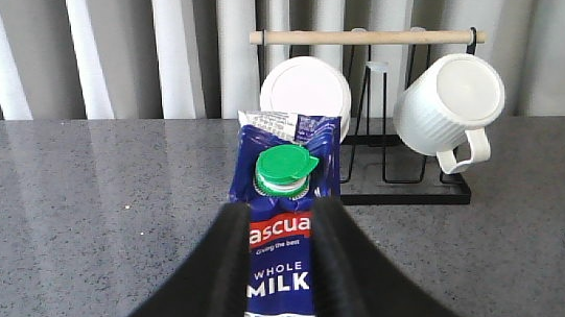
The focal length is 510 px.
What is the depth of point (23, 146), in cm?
64.9
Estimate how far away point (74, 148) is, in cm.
64.6
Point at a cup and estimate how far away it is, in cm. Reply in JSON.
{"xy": [446, 110], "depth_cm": 46.5}
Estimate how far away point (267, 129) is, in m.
0.303
